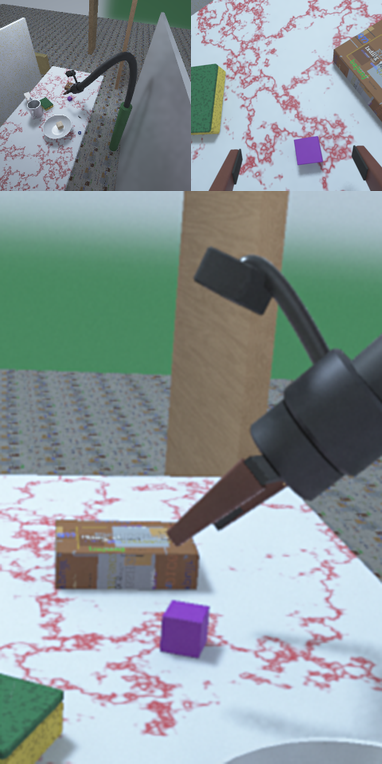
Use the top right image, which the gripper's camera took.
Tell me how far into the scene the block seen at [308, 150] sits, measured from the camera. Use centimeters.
Approximately 19.6 centimeters.
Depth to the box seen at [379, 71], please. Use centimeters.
Maybe 20.3 centimeters.
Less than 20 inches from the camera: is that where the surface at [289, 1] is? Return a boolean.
True
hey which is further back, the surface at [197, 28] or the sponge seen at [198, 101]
That would be the surface at [197, 28].
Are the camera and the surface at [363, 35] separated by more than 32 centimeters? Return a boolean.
False
